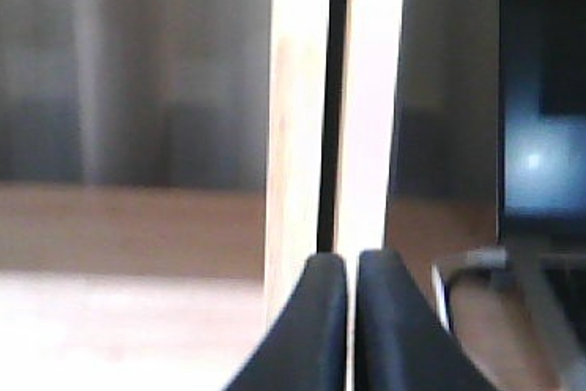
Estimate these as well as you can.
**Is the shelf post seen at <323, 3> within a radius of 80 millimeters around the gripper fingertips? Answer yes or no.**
no

